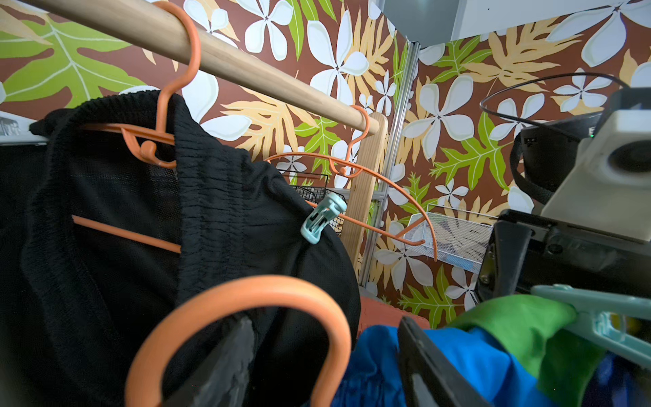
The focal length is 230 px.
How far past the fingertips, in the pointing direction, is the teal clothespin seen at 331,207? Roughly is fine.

0.06 m

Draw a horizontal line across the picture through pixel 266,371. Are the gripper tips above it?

yes

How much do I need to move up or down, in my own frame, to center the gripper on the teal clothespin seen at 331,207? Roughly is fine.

up: 0.02 m

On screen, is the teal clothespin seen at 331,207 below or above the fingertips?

above

